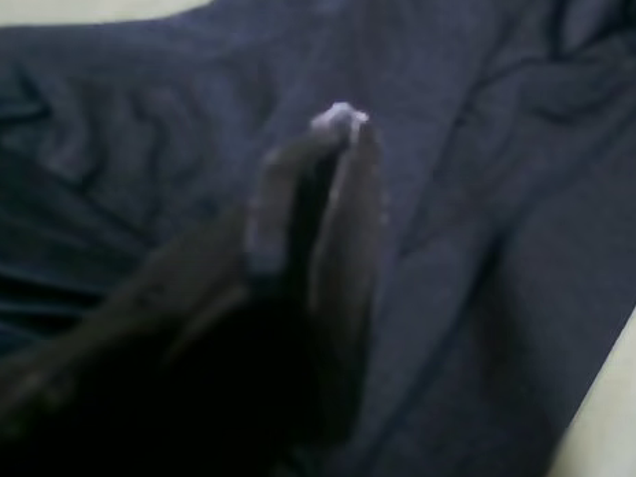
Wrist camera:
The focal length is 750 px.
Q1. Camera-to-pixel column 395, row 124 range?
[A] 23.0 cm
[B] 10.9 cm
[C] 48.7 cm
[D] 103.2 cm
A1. [A] 23.0 cm

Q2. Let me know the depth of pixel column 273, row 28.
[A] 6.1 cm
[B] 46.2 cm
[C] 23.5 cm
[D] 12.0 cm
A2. [C] 23.5 cm

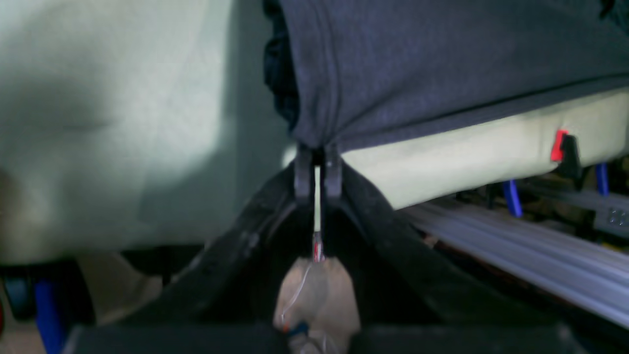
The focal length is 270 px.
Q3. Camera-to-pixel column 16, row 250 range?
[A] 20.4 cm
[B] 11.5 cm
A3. [B] 11.5 cm

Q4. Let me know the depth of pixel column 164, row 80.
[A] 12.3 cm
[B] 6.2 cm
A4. [A] 12.3 cm

